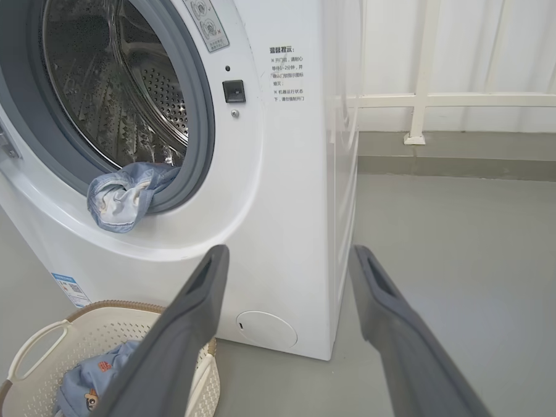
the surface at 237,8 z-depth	231 mm
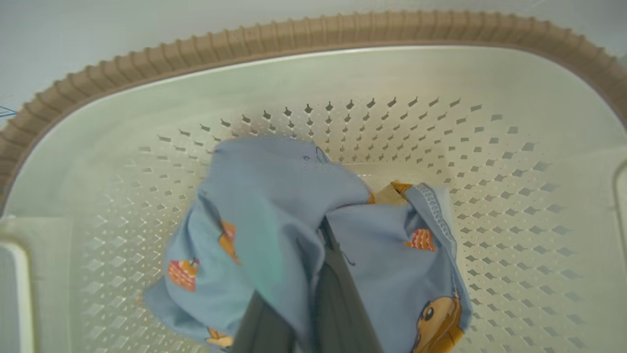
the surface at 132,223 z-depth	148 mm
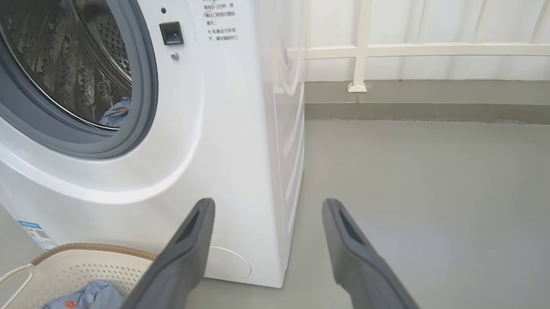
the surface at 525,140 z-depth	792 mm
